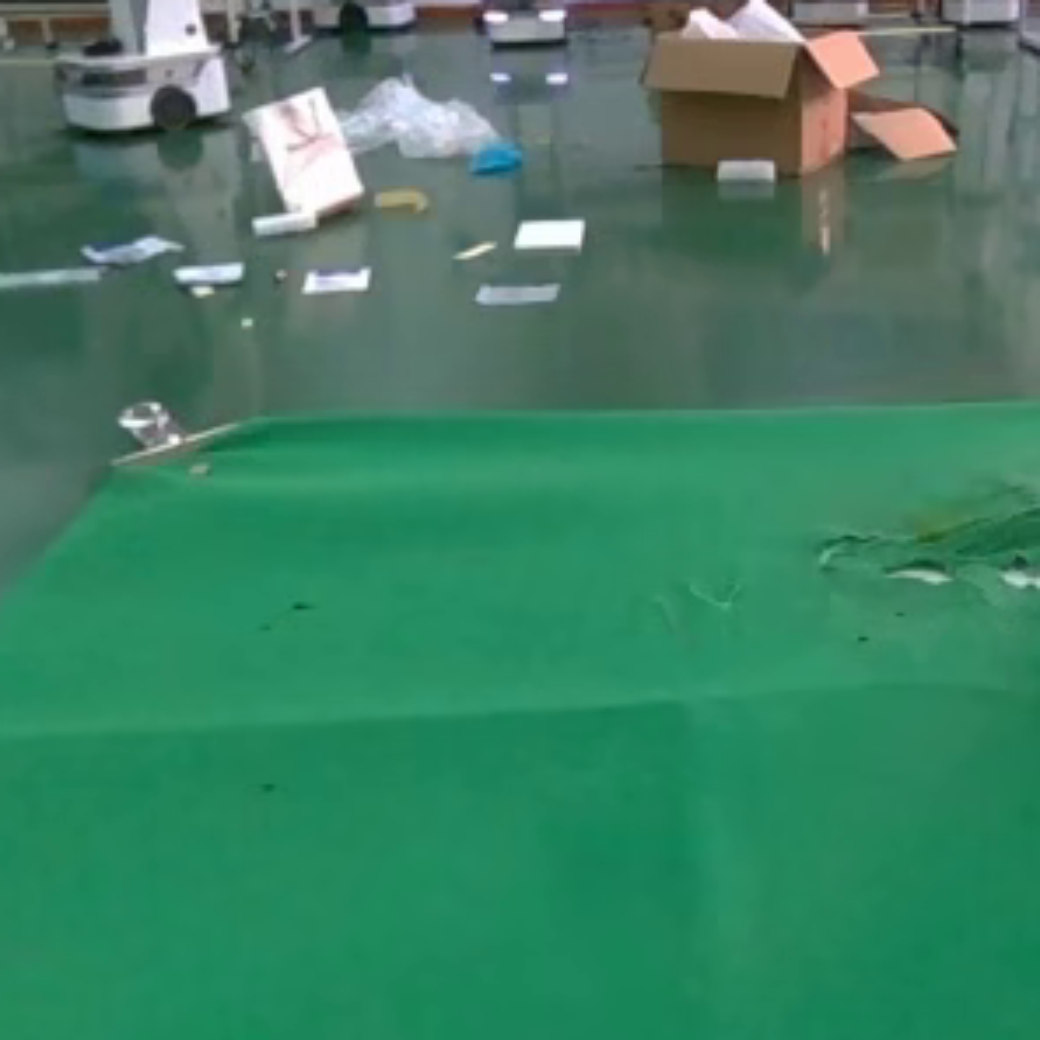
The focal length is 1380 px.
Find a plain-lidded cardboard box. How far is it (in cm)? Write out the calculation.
Position in the image: (737, 99)
Opposite edges: (660, 106), (846, 102)
Size in pixels = sqrt((846 - 660)^2 + (106 - 102)^2) = 186 px
Physical size ≈ 54.5 cm
Depth = focal length * physical size / size in pixels = 1380 * 54.5 / 186 = 404.4 cm
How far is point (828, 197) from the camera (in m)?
3.826
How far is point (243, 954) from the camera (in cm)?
42.6
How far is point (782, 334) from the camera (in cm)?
302.0
